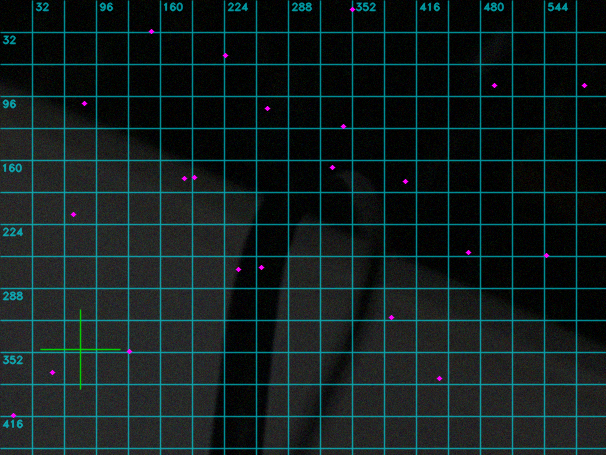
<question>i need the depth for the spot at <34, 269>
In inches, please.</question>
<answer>approx. 24.1 inches</answer>
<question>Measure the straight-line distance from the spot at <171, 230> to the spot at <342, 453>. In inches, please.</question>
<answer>approx. 8.6 inches</answer>
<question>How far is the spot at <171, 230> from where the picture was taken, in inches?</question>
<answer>approx. 23.9 inches</answer>
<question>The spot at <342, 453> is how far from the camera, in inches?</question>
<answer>approx. 27.0 inches</answer>
